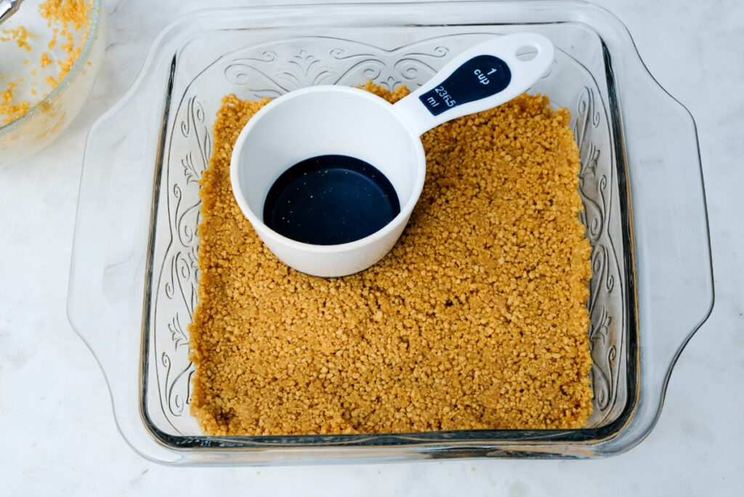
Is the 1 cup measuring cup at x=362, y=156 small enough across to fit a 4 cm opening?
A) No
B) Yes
A

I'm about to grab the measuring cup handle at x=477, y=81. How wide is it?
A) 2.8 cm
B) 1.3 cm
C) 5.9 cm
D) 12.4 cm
A

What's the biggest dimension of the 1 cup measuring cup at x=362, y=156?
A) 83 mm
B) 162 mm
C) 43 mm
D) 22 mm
B

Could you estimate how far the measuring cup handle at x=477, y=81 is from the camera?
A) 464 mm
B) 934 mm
A

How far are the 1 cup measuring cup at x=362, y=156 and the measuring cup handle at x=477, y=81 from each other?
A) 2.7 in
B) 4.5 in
A

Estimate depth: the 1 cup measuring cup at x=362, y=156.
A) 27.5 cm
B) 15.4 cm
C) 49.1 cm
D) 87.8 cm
C

